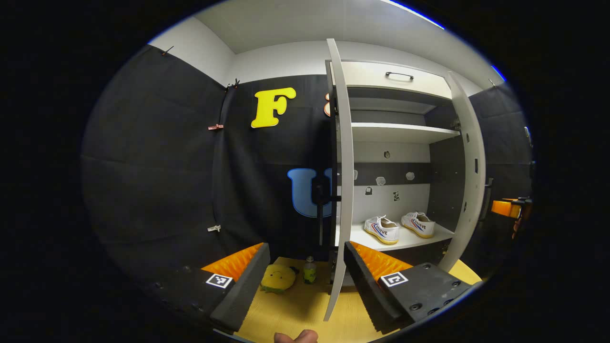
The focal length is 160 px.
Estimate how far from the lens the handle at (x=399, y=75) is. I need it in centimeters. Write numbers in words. Thirty-seven centimetres
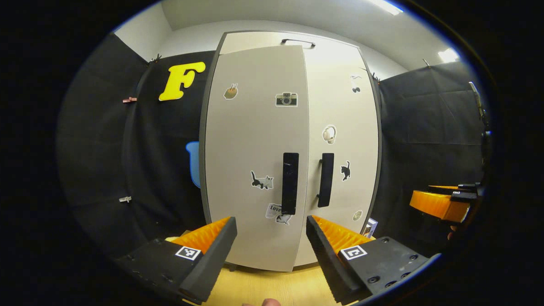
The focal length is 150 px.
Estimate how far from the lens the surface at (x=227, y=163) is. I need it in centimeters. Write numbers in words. Thirty-three centimetres
